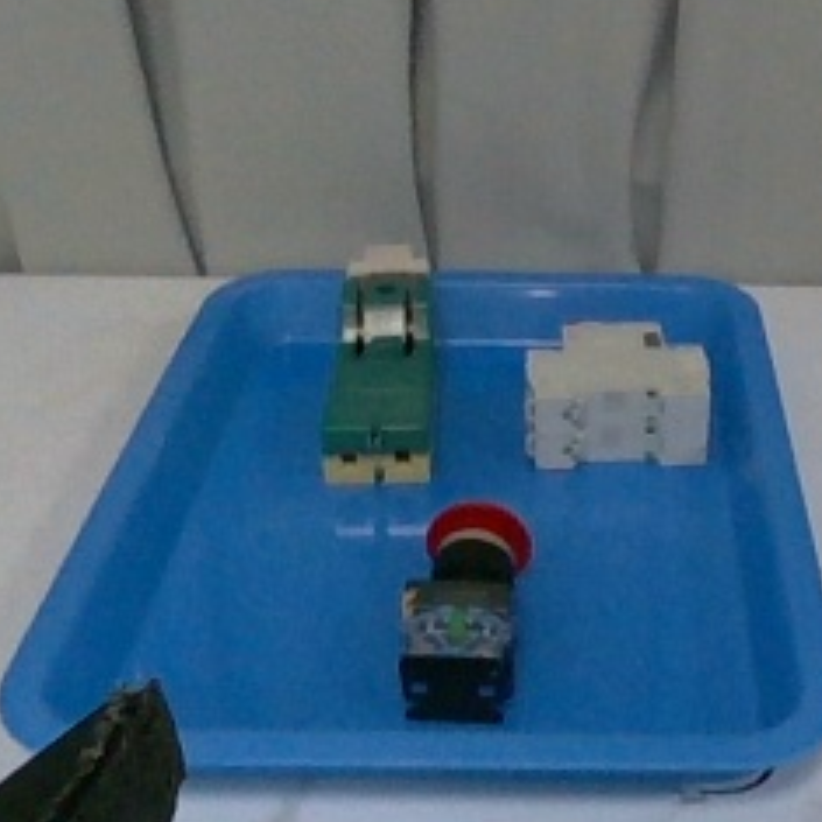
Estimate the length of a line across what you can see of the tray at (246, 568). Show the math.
Physical size ≈ 26.5 cm
Edge pixels: (92, 512), (812, 537)
Size in pixels = √((812 − 92)² + (537 − 512)²) = 720 px
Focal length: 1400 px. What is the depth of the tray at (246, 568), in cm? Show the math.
Distance from the camera = focal length × physical size / size in pixels = 1400 × 26.5 / 720 = 51.5 cm
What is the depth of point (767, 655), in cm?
48.5
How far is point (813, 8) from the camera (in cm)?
64.8
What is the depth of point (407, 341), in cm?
62.6
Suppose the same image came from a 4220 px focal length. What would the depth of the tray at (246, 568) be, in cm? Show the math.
Distance from the camera = focal length × physical size / size in pixels = 4220 × 26.5 / 720 = 155.3 cm
